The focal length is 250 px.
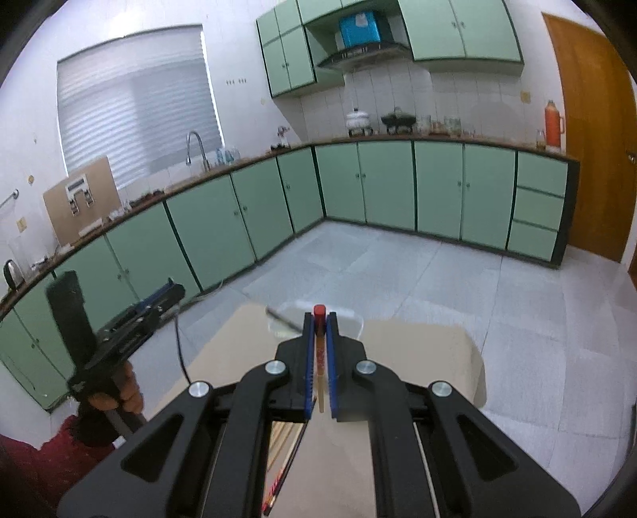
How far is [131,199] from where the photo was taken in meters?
1.44

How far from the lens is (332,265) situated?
168.3cm

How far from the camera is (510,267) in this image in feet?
4.13

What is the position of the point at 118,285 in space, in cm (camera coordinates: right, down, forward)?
(-121.8, 14.6, 109.8)

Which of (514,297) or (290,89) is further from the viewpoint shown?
(290,89)

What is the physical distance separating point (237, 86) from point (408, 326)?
2435 millimetres

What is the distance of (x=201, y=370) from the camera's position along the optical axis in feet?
1.52

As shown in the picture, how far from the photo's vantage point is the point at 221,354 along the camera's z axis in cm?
49.8

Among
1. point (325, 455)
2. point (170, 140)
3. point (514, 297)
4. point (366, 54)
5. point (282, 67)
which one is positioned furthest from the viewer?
point (282, 67)

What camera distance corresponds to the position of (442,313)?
1.12m

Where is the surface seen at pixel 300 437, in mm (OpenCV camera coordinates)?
(-31, 283, 319)

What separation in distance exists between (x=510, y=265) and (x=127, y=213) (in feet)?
7.96

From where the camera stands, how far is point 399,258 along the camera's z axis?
162.0 centimetres

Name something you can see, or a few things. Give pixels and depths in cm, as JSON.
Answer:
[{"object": "red-tipped chopstick", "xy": [319, 318], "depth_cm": 12.3}]

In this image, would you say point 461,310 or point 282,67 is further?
point 282,67

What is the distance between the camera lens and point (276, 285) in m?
1.60

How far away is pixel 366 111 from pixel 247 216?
1.52 m

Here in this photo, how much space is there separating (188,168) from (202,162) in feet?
0.47
